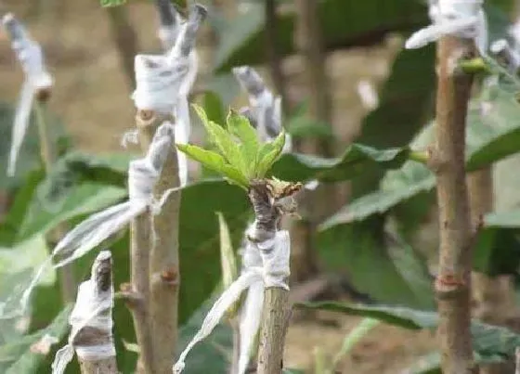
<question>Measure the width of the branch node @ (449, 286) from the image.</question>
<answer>1.6 cm</answer>
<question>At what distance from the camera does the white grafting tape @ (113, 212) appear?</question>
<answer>81.5 cm</answer>
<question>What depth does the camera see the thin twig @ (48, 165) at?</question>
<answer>107.9 cm</answer>
